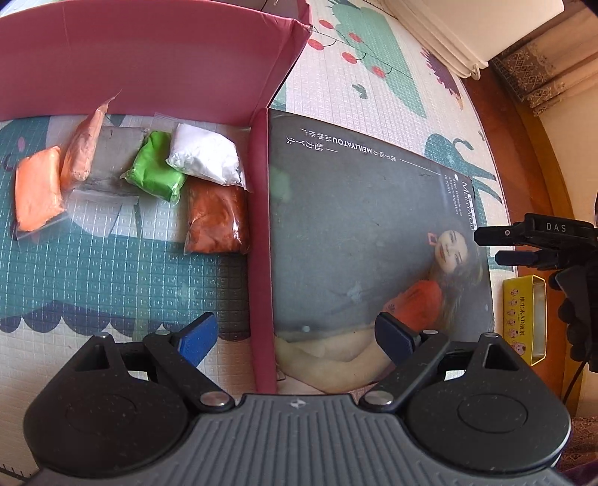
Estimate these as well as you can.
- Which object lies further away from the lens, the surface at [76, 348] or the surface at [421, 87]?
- the surface at [421, 87]
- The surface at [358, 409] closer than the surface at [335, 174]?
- yes
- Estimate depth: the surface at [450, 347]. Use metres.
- about 0.085 meters
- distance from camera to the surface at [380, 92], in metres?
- about 0.318 meters
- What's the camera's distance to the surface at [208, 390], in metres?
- about 0.062 meters
